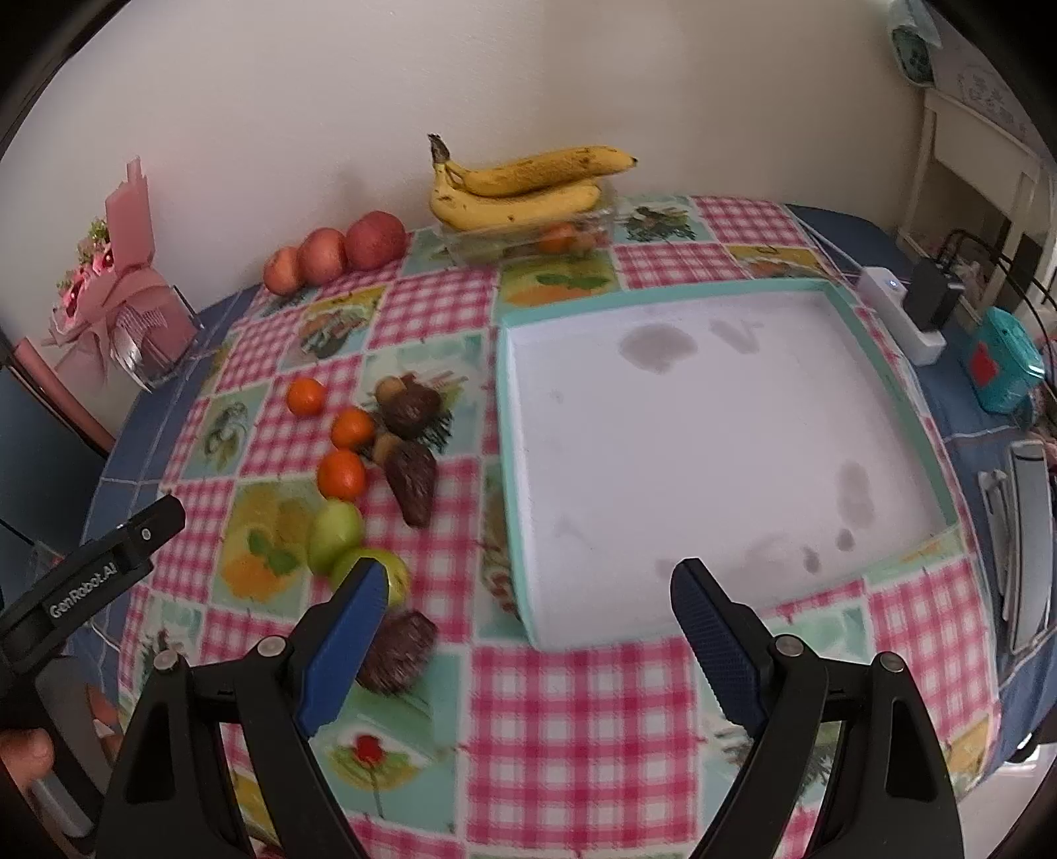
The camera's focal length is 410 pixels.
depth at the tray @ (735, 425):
24.3 cm.
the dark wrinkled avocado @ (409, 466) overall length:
5.2 cm.
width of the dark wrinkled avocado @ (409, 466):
3.1 cm.
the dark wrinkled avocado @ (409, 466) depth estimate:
24.8 cm.
